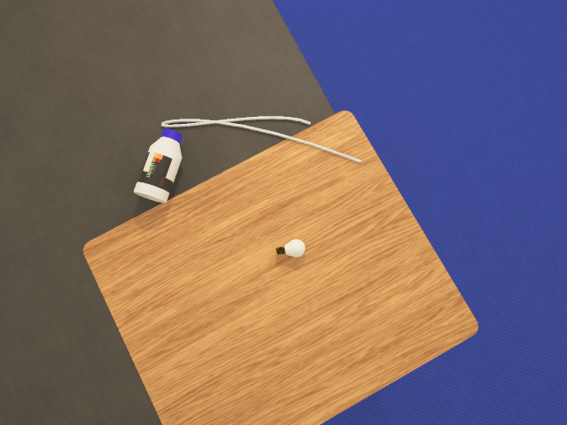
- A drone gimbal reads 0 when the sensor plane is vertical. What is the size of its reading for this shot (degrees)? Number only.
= 80
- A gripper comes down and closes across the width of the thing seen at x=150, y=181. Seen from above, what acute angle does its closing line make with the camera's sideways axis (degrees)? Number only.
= 16
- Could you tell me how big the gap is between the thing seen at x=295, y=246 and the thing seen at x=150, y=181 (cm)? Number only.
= 17.4
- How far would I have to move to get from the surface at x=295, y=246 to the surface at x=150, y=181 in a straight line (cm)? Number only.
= 22.7
